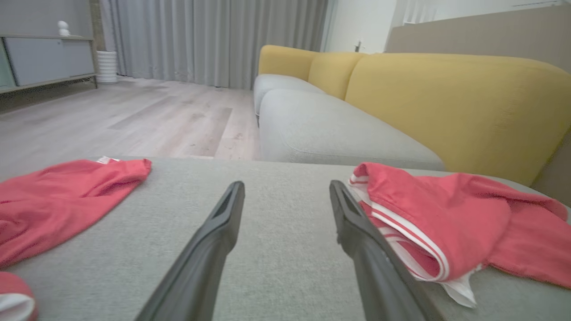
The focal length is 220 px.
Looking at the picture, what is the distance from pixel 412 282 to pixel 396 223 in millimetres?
169

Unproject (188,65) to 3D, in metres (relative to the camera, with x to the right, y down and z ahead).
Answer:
(-1.489, -1.606, 3.278)

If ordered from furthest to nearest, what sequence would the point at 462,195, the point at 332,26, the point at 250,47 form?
the point at 250,47, the point at 332,26, the point at 462,195

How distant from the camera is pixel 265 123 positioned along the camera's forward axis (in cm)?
108.8

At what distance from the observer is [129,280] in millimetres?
174

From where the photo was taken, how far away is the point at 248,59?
11.011ft

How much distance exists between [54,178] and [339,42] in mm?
3021

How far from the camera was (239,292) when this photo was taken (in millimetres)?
179

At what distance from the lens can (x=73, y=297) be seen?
0.16 m

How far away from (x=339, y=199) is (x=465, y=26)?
1.50m

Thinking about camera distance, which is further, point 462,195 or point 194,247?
point 462,195

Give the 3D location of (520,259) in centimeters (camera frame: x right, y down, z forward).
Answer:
(27.1, 10.2, 23.6)

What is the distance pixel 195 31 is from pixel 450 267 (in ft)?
12.68

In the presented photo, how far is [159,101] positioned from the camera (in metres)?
2.13

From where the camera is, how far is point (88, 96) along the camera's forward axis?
2.01 metres

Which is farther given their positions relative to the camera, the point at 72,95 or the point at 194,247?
the point at 72,95

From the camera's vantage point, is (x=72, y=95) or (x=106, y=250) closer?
(x=106, y=250)

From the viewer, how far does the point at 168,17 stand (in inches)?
116.87

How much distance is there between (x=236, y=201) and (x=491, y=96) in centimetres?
86.4

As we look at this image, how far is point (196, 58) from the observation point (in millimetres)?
3245

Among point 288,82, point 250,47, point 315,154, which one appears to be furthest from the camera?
point 250,47

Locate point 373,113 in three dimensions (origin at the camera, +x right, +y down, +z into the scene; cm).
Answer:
(50.1, -33.2, 124.2)

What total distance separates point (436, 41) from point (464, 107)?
79.5 cm
